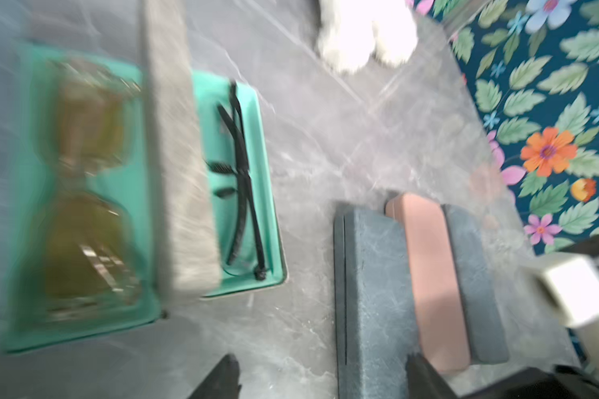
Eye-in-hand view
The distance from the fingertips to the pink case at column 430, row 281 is 19.7 cm.
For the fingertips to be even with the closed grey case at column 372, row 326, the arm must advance 8.3 cm.
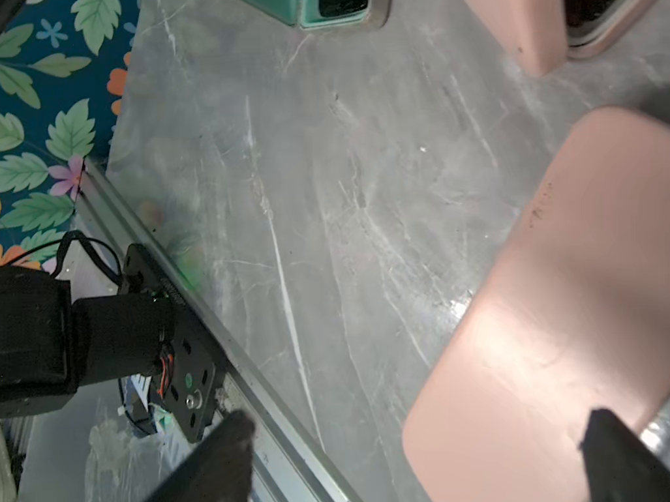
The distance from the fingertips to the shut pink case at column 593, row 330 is 8.0 cm.
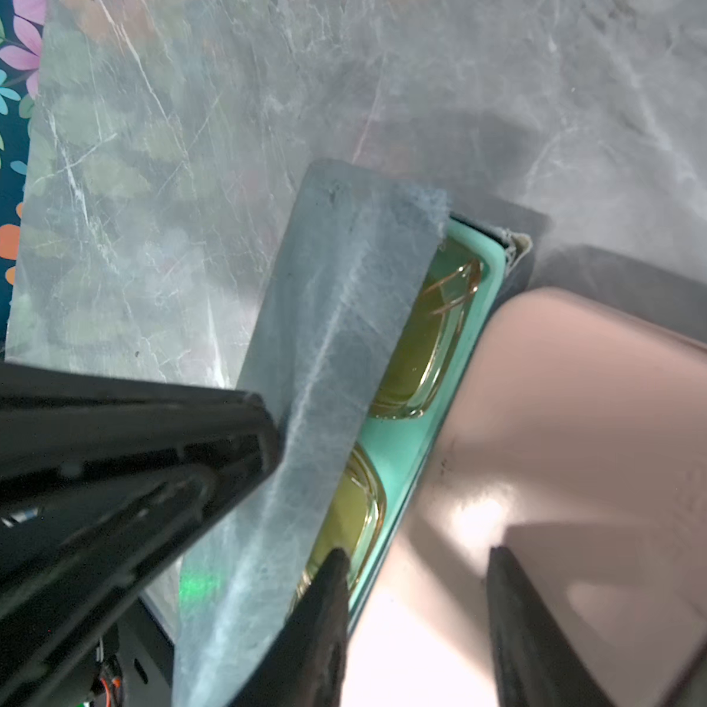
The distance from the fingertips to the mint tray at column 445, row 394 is 4.2 cm.
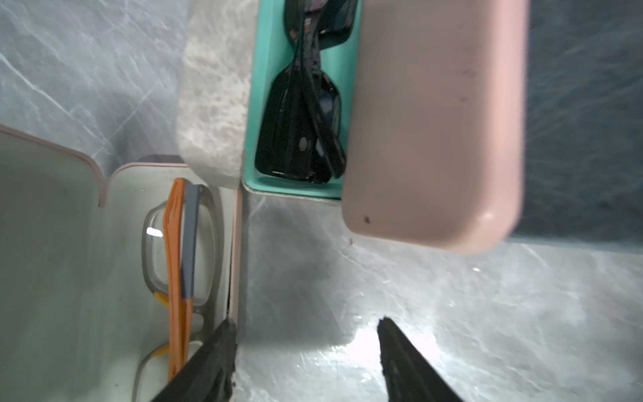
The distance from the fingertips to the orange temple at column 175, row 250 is 7.6 cm.
